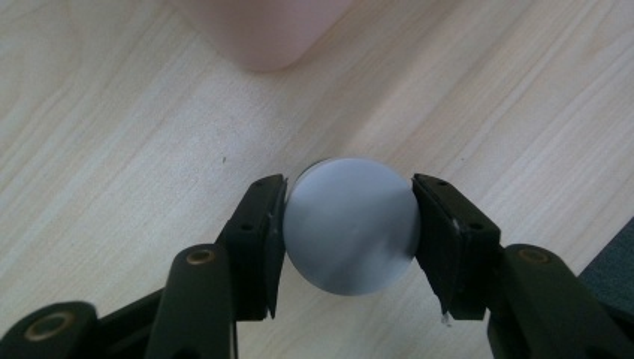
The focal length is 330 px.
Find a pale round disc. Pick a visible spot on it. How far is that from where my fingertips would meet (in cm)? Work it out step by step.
Where the fingertips would meet: pixel (344, 201), depth ≈ 11.4 cm
Pale round disc: pixel (350, 213), depth ≈ 9.2 cm
Forward = object depth - fingertip depth = 9.2 - 11.4 = -2.2 cm
Right of the fingertips ≈ 0.0 cm
Down from the fingertips ≈ 0.2 cm
Total distance = √(forward² + right² + down²) = √((-2.2)² + 0.0² + 0.2²) = 2.2 cm
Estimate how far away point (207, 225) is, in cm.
14.5
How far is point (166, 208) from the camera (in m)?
0.143
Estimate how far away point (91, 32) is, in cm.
13.5
